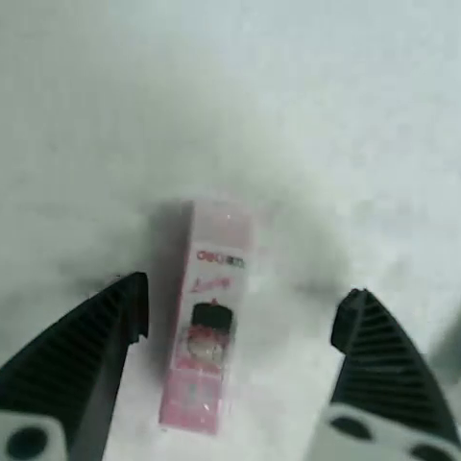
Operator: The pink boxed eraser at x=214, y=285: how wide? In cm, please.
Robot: 1.7 cm.
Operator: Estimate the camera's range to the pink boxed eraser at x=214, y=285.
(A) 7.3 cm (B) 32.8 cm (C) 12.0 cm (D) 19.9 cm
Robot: C
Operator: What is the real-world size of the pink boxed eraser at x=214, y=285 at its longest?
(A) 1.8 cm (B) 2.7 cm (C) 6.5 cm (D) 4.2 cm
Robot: C
